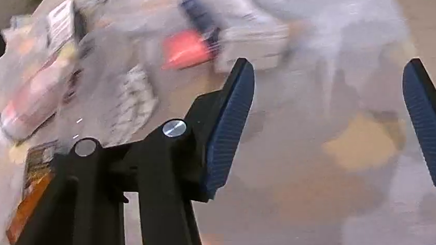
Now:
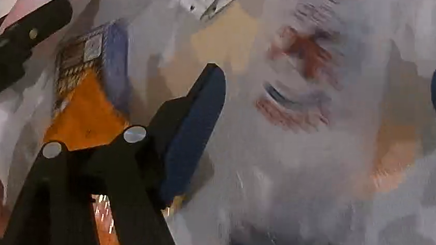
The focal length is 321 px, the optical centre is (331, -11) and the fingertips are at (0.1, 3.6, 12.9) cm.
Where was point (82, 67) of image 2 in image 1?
[41, 166]
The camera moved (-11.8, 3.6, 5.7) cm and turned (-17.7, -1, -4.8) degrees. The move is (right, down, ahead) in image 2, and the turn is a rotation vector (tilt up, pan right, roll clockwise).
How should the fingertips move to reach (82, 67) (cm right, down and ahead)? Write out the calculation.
Match in image 1: (41, 166)
Lens distortion: too large to triangulate
Depth ~ 15.1 cm
Right of the camera ~ -15.6 cm
Down from the camera ~ 4.9 cm
From the fingertips = (right, down, depth) - fingertips = (-15.6, 4.9, 15.1) - (0.1, 3.6, 12.9) = (-15.7, 1.3, 2.2) cm
Between the fingers? no
